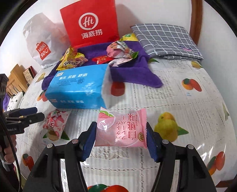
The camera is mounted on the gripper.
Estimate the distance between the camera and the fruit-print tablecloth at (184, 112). ~17 cm.
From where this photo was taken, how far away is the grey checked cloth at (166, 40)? ~31 cm.
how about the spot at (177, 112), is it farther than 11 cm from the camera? Yes.
